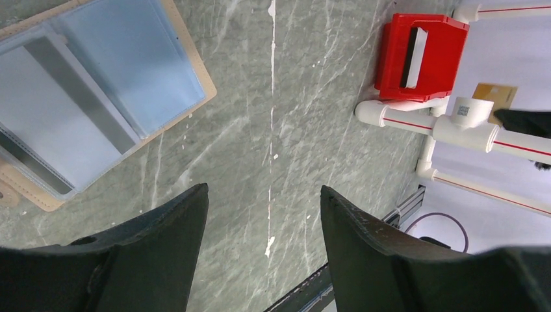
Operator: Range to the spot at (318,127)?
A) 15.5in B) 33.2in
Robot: A
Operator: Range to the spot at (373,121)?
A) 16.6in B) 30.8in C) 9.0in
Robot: A
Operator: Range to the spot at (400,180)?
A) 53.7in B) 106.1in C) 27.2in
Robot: C
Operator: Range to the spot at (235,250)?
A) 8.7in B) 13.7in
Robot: B
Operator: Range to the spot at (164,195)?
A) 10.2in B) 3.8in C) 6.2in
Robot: A
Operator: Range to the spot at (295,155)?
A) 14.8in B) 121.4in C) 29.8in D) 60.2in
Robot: A
